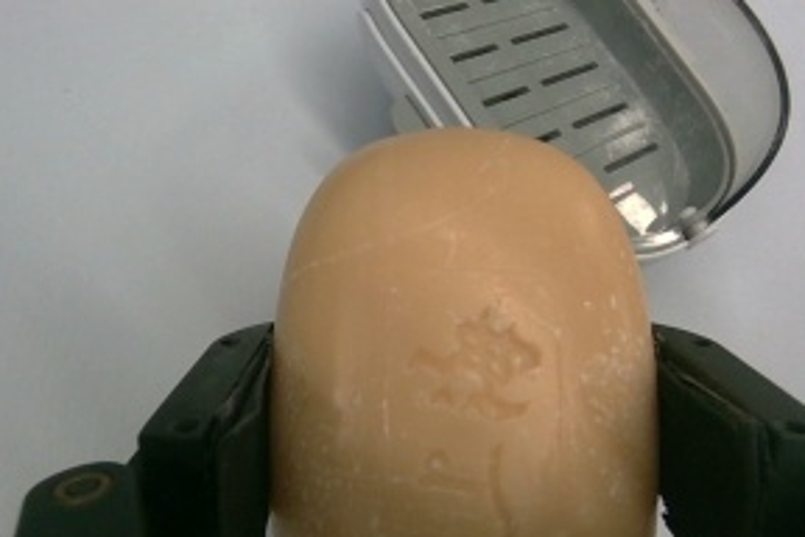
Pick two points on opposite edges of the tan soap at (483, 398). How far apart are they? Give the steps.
Physical size ~ 5.3 cm
Endpoints: (272, 398), (655, 398)
Size in pixels = 655 - 272 = 383 px
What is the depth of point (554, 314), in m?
0.08
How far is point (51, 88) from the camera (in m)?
0.20
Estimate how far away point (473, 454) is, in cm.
7.3
